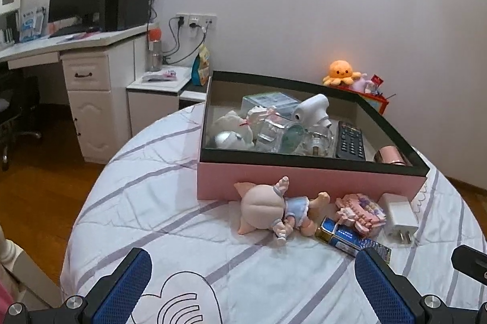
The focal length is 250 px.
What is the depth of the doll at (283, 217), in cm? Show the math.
Physical size ~ 5.5 cm
Opposite edges: (281, 179), (285, 243)
Size in the image = sqrt((285 - 281)**2 + (243 - 179)**2) = 64 px
Distance from the camera = focal length * physical size / size in the image = 250 * 5.5 / 64 = 21.5 cm
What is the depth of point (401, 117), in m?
1.451
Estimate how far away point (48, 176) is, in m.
1.095
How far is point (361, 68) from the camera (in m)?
1.295
